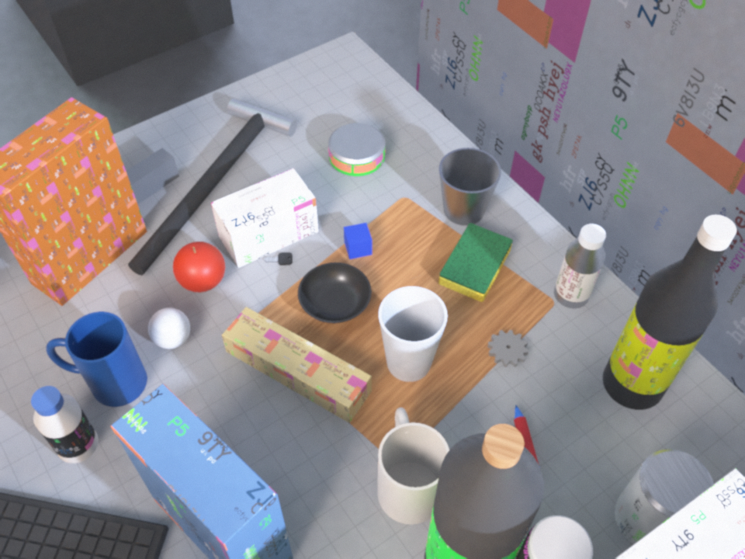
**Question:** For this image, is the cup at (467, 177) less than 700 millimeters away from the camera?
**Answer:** Nope.

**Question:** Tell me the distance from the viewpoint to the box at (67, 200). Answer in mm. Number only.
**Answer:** 968

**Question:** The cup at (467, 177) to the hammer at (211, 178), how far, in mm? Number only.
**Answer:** 369

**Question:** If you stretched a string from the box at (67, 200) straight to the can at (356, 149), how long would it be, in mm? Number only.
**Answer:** 416

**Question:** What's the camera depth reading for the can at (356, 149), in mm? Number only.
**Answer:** 1179

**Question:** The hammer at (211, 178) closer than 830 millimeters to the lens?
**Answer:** Nope.

